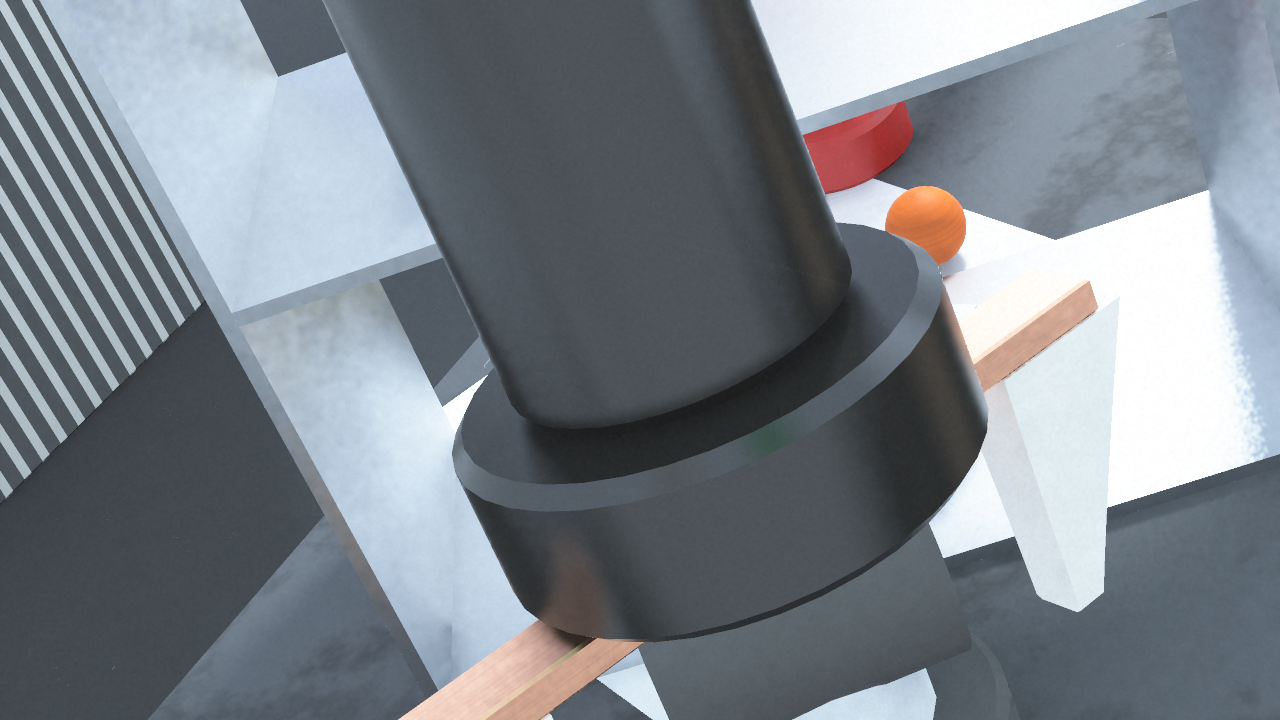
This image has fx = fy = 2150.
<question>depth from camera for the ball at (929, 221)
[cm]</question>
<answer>111.3 centimeters.</answer>
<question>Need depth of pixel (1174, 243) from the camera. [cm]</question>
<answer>107.1 centimeters.</answer>
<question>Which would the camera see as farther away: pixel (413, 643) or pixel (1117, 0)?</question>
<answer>Pixel (413, 643).</answer>
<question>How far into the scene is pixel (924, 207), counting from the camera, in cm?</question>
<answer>111.5 centimeters.</answer>
